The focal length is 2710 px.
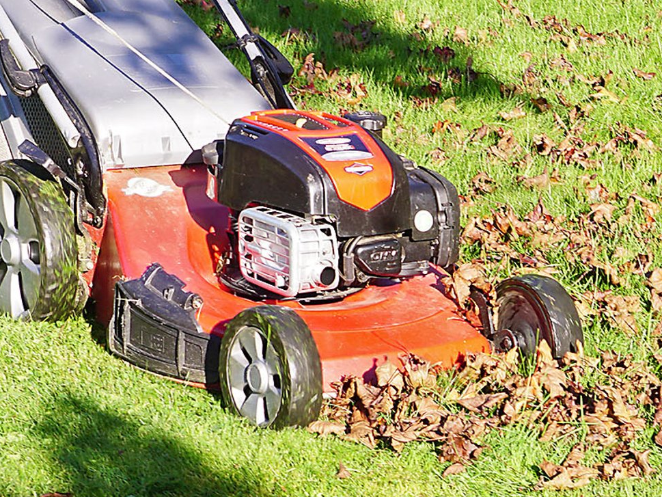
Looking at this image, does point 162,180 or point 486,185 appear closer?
point 162,180

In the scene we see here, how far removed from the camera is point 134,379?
8.22 m

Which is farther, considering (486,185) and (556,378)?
(486,185)

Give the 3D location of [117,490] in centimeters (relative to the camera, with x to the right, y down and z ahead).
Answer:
(-55, 63, 706)

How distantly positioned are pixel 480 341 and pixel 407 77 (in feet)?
18.1

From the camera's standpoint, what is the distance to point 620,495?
23.8 ft

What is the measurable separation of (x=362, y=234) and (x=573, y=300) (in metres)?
0.96

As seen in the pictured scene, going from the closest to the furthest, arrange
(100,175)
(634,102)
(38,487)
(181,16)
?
(38,487)
(100,175)
(181,16)
(634,102)

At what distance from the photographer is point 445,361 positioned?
26.9 ft

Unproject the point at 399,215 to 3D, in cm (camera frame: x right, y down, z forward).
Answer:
(21, -10, 813)

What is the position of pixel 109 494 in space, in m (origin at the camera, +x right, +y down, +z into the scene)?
(-0.57, 0.63, 7.01)

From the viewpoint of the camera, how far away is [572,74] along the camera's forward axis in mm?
13707

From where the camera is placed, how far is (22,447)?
290 inches

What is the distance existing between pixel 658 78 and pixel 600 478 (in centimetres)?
634

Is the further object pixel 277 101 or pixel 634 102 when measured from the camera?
pixel 634 102

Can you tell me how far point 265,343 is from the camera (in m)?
7.59

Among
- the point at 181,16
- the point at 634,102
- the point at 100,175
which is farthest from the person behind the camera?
the point at 634,102

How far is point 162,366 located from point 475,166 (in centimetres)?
397

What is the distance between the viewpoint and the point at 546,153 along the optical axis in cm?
1214

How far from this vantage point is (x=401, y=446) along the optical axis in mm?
7573

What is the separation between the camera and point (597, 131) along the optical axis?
496 inches

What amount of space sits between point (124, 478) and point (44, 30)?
3.08 metres

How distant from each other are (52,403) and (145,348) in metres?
0.48
